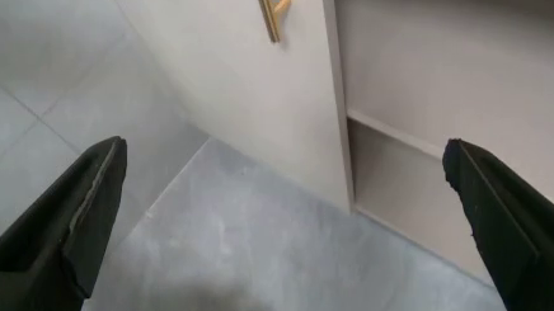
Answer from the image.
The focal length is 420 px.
[INFO] less depth (the spot at (140, 78) vs the spot at (356, 23)): The spot at (356, 23)
[INFO] Euclidean distance the spot at (433, 231) to the spot at (217, 222): 45.4 cm
[INFO] the spot at (324, 51) depth: 39.8 cm
[INFO] the spot at (32, 309) camera depth: 7.2 cm
[INFO] estimated depth of the spot at (139, 238): 95.6 cm
